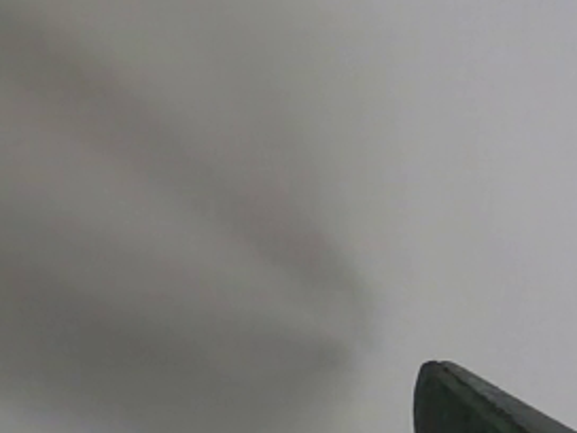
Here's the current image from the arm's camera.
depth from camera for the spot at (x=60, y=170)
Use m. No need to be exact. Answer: 0.16 metres
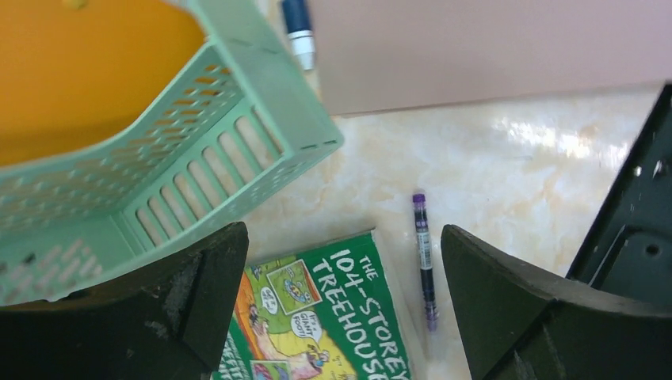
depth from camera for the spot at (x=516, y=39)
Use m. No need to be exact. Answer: 0.22 metres
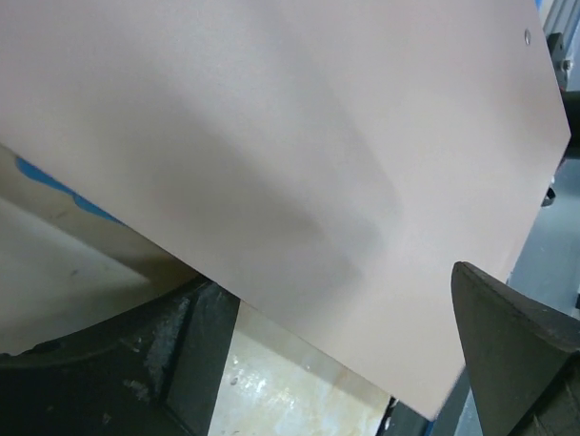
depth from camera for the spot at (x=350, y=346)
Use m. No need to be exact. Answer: 0.17 metres
